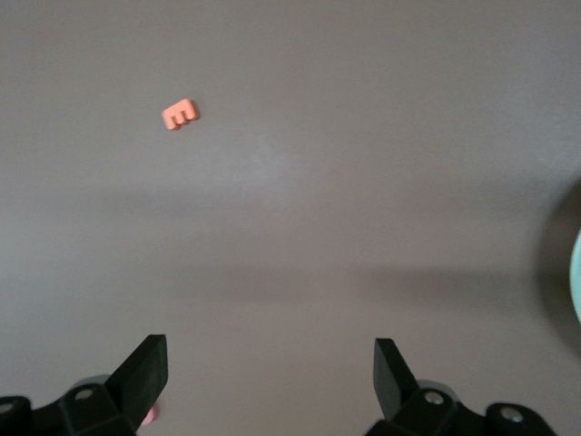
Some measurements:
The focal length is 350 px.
A straight line from the surface at (372,414) to the surface at (234,52) would be 367 mm long.
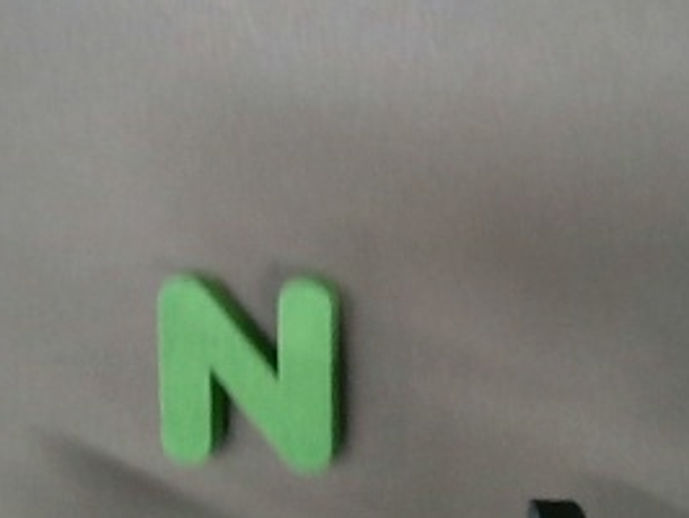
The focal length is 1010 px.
A straight line from the surface at (332,130) to the surface at (483,345) would be 43 mm long.
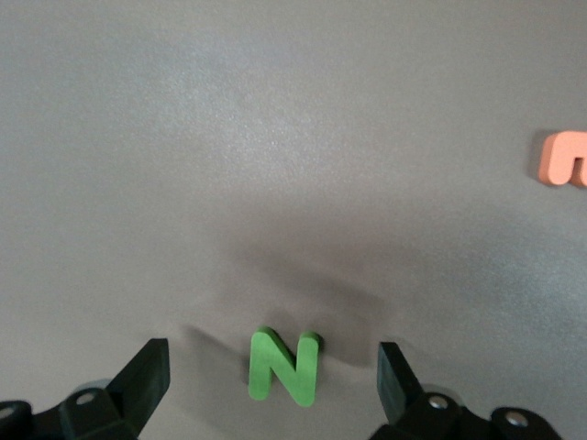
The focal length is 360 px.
A straight line from the surface at (396,205) to the surface at (530,283) would be 63 mm long.
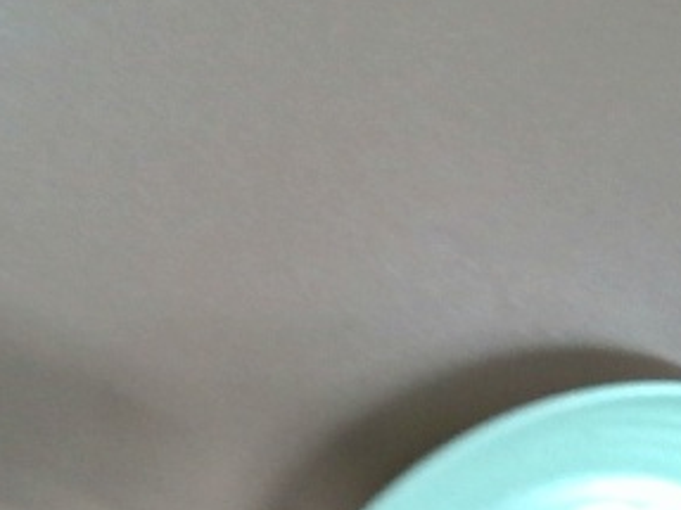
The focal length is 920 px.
A straight line from the surface at (641,240) to the surface at (110,477) would be 152 mm long.
